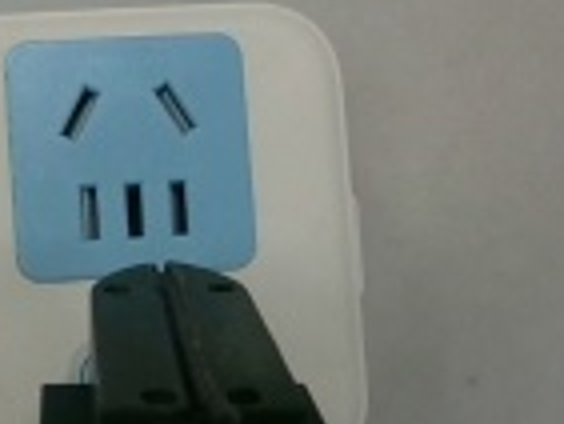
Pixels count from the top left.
Of the spot at pixel (366, 134) and the spot at pixel (222, 190), the more remote from the camera is the spot at pixel (366, 134).
The camera sees the spot at pixel (358, 202) at a depth of 0.16m.
The z-distance from the camera to the spot at pixel (474, 18) is 0.17m.
Relative to the camera, the spot at pixel (370, 206) sits at a depth of 0.16m.
